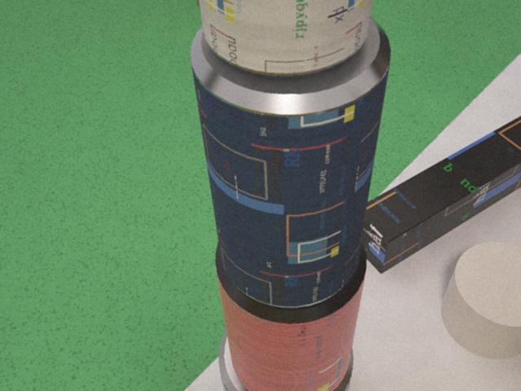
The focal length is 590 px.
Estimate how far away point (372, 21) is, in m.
0.197
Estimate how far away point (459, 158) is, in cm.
46.3
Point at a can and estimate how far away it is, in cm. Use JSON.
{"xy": [291, 169], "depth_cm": 19.3}
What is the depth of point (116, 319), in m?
1.241
